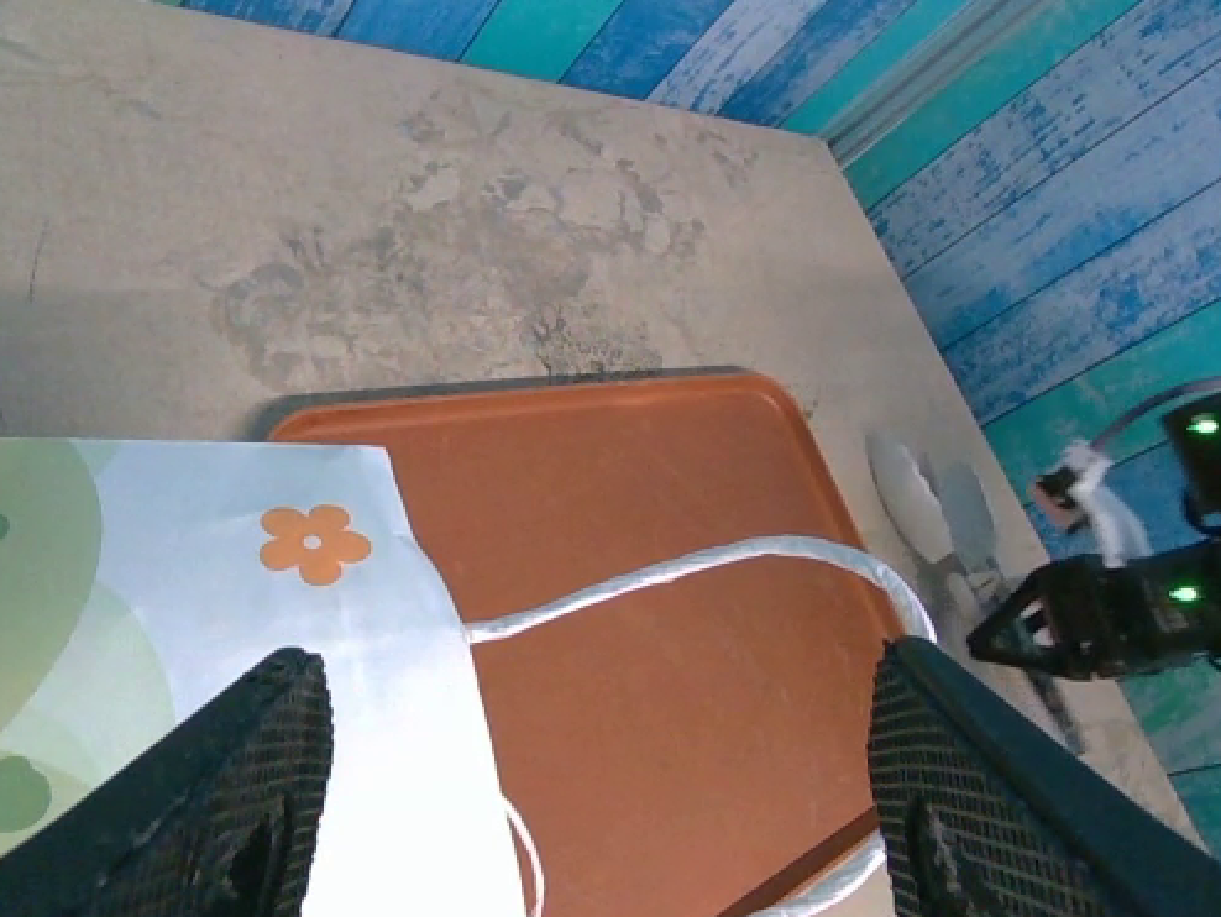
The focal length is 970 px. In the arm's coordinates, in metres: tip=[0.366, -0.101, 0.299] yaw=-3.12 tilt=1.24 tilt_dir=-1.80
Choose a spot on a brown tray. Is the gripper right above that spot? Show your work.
Brown tray: pixel (680, 725)
Where the gripper would land: below the picture
Gap right in the picture ≈ 0.254 m
Gap up in the picture ≈ 0.125 m
Picture right, in the arm's axes = (cos(yaw), sin(yaw)) = (cos(-3.12), sin(-3.12)) = (-1.000, -0.022)
Picture up, in the arm's axes = (-sin(yaw), cos(yaw)) = (0.022, -1.000)
Move = gap right × picture right + gap up × picture up = 0.254 × (-1.000, -0.022) + 0.125 × (0.022, -1.000) = (-0.251, -0.131) m
Target = tip + move = (0.366, -0.101) + (-0.251, -0.131) = (0.115, -0.232) m
Length of the move = √((-0.251)² + (-0.131)²) = 0.283 m
Lined up (within 0.02 m)? 0.283 ≥ 0.02, so no
